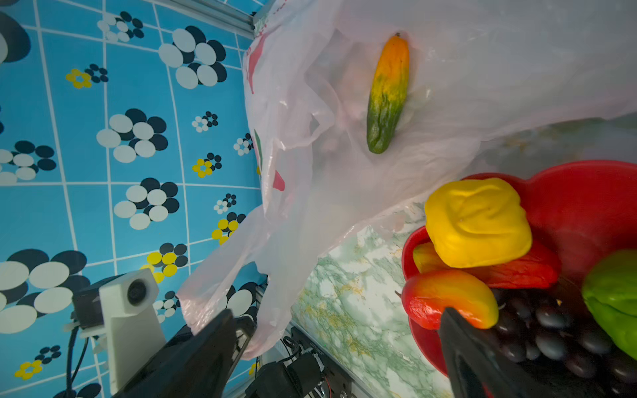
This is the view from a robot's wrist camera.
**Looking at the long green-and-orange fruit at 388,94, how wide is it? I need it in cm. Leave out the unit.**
4.2

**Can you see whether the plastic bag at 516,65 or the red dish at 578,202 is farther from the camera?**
plastic bag

